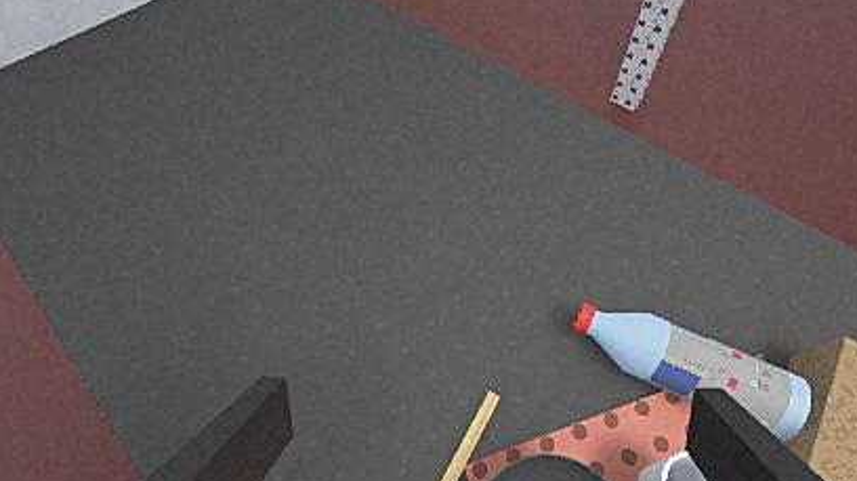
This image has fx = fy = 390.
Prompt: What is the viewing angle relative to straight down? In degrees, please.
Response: 33 deg

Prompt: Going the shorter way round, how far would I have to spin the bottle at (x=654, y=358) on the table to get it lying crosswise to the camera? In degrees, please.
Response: 30 deg

